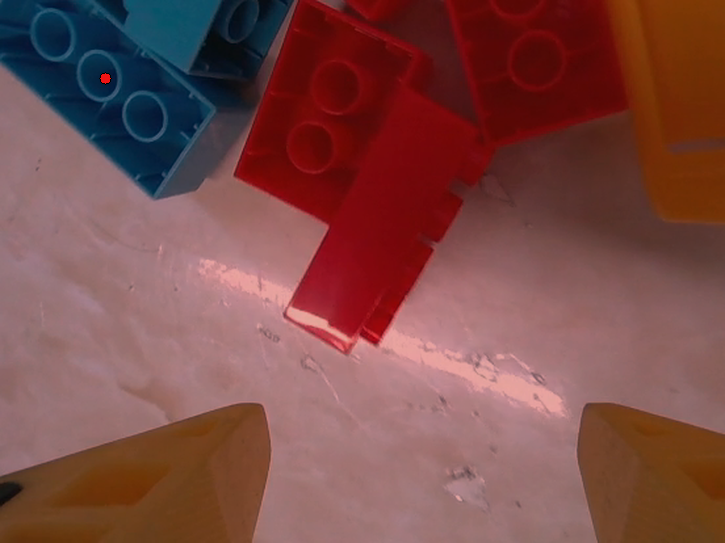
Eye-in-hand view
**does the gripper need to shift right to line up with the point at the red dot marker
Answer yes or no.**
No.

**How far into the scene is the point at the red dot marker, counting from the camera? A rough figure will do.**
Its depth is about 0.14 m.

